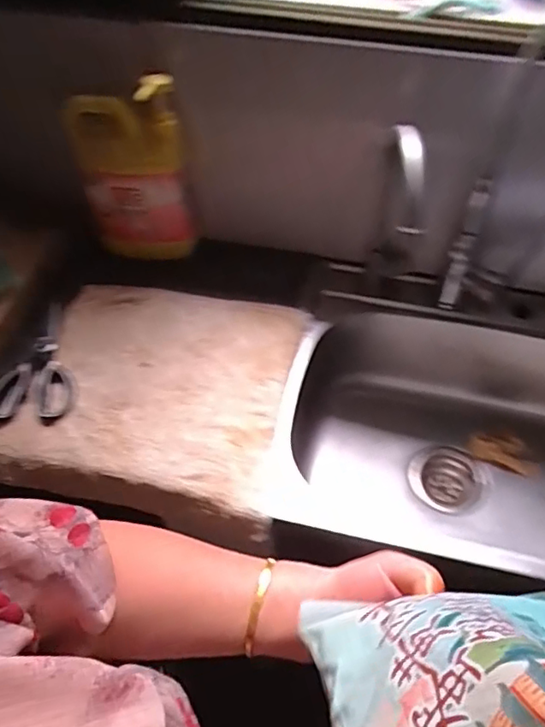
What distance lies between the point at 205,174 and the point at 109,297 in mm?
218

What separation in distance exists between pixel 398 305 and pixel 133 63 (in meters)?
0.471

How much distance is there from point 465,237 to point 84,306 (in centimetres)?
51.8

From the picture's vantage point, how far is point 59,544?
1.196ft

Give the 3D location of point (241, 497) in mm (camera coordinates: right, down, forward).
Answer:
(-33, 145, 590)

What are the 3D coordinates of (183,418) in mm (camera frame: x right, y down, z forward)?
(-105, 66, 654)

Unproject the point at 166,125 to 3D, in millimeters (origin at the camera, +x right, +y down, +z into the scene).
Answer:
(-130, -293, 685)

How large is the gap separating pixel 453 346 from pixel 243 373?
12.39 inches

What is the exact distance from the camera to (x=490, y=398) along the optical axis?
810 millimetres

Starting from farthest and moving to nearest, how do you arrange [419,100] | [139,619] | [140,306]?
[140,306] → [419,100] → [139,619]

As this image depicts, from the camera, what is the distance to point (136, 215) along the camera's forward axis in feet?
2.507

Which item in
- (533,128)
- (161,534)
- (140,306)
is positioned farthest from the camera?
(140,306)

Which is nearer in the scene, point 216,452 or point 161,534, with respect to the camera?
point 161,534

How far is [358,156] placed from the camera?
0.794 m

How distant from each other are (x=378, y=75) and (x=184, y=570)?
0.592m

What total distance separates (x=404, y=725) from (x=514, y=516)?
636 mm

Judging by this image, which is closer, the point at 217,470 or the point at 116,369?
the point at 217,470

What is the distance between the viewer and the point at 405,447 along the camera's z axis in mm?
842

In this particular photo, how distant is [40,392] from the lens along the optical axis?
672 mm

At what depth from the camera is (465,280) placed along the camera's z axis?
72.9 centimetres

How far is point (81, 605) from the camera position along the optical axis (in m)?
0.326

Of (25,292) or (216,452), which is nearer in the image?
(216,452)

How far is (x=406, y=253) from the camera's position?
0.766m
